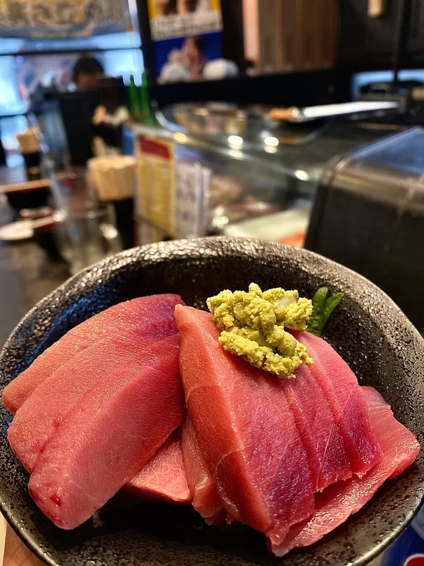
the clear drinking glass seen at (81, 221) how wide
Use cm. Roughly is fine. About 8 cm.
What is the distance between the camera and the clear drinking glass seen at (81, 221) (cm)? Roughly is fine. About 75 cm.
